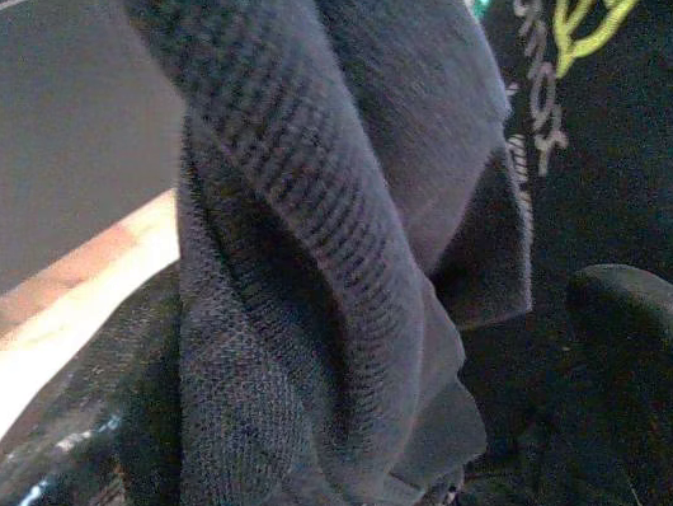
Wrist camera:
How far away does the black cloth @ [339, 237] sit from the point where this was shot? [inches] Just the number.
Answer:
2.4
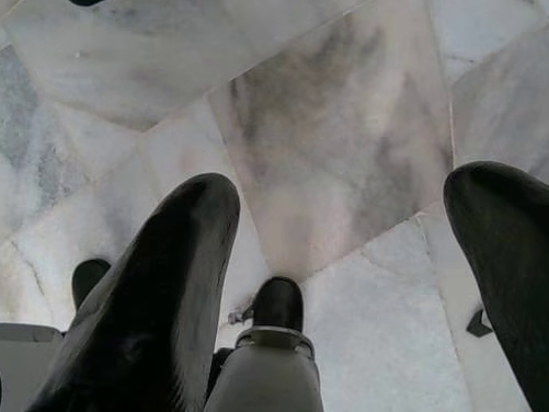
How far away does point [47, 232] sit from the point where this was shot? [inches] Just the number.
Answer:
26.4
